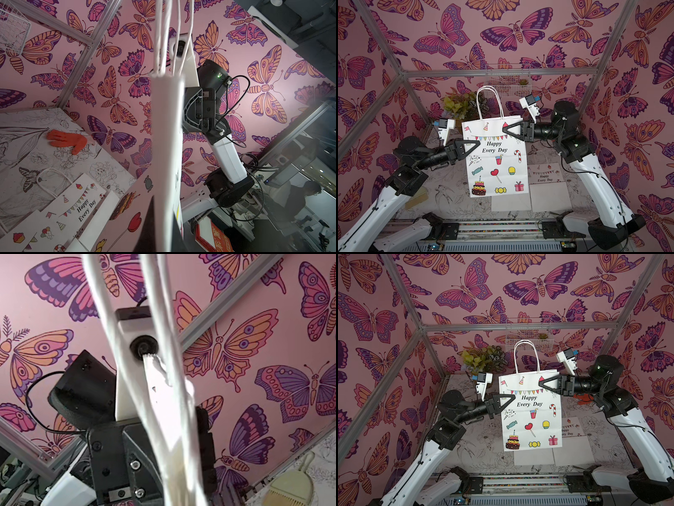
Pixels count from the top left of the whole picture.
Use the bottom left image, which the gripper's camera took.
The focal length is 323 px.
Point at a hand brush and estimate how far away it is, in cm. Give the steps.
Pixel: (290, 491)
Edges: (280, 475), (312, 491)
Apparent span = √((312 - 280)² + (491 - 475)²) = 36 px
Physical span ≈ 8.1 cm
Depth = focal length · physical span / apparent span = 323 · 8.1 / 36 = 72.7 cm
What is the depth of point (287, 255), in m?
0.683
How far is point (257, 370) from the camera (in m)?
0.773
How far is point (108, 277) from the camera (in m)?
0.669
